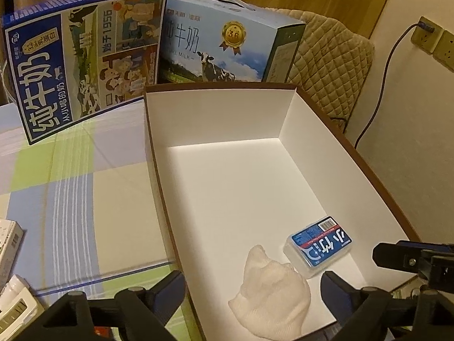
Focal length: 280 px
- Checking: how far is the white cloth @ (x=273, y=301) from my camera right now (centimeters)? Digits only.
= 26.9
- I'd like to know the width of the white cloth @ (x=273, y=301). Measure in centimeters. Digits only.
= 7.7
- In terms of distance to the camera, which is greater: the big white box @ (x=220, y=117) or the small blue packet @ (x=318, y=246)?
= big white box
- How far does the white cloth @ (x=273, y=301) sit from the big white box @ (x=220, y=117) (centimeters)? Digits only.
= 28.8
